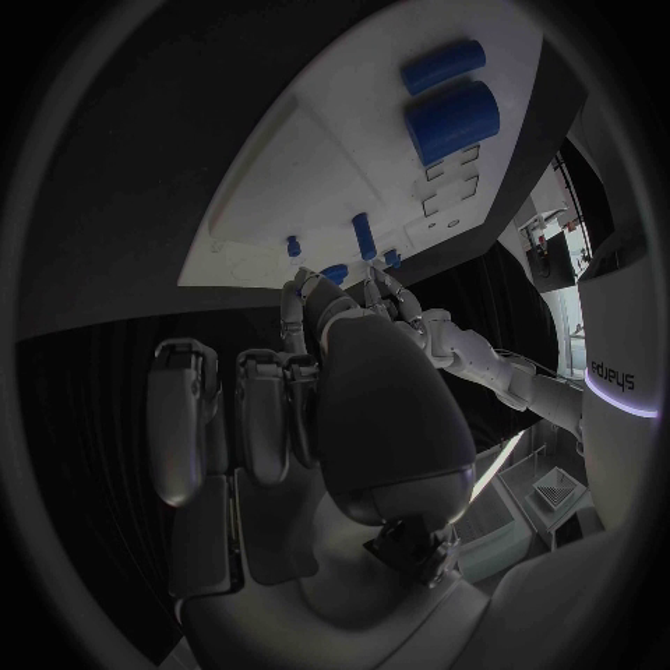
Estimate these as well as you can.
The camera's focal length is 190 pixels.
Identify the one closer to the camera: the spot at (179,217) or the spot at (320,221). the spot at (179,217)
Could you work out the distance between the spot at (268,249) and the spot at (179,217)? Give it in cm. 10.5 cm
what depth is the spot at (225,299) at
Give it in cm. 28.7 cm
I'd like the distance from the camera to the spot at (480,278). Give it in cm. 104.0 cm
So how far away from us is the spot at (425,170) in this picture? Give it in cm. 12.9 cm
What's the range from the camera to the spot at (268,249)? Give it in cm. 20.3 cm
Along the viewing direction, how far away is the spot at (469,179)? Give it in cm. 13.3 cm
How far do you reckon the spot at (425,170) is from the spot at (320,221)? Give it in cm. 10.4 cm
